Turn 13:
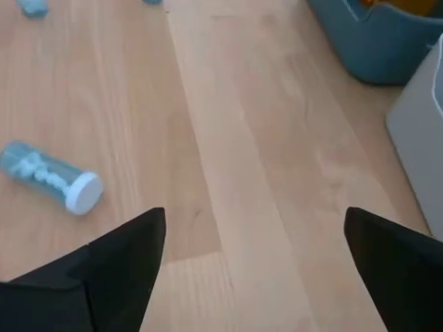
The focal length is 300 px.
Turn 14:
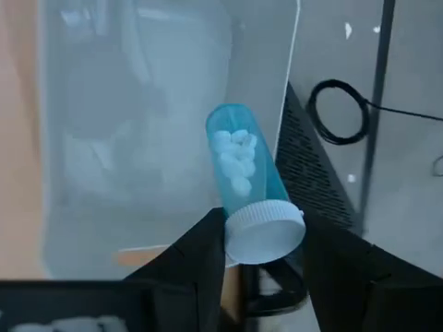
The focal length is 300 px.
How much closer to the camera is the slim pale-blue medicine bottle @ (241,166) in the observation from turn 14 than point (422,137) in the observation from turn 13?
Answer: 11.8 centimetres
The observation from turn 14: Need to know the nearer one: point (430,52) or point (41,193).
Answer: Point (41,193)
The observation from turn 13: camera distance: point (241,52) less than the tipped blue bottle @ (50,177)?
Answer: No
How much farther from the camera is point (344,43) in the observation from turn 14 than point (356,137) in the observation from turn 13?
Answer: 100.1 centimetres
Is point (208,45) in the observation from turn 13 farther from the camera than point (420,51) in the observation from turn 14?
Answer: No
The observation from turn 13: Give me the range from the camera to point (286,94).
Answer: About 27.7 centimetres
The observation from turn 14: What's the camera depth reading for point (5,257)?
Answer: About 22.9 centimetres
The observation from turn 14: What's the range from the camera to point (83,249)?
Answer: About 24.9 centimetres
